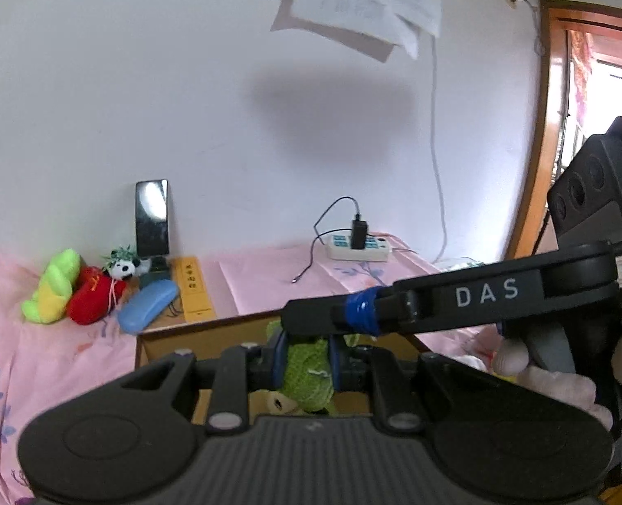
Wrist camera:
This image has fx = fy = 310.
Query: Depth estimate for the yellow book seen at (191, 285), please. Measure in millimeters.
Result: Relative to the camera, the yellow book seen at (191, 285) sits at a depth of 590 millimeters.
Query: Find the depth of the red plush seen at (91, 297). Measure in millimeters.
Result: From the viewpoint of this photo, the red plush seen at (91, 297) is 455 millimeters away.
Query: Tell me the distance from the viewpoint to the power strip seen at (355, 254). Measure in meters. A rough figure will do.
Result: In this image, the depth of the power strip seen at (355, 254) is roughly 0.77 meters.
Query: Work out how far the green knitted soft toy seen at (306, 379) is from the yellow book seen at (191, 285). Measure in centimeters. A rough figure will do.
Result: Straight-line distance, the green knitted soft toy seen at (306, 379) to the yellow book seen at (191, 285): 52 centimeters.
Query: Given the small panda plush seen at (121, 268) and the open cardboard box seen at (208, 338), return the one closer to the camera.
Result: Between the small panda plush seen at (121, 268) and the open cardboard box seen at (208, 338), the one more in the foreground is the open cardboard box.
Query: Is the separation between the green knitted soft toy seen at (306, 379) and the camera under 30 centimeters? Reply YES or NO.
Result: YES.
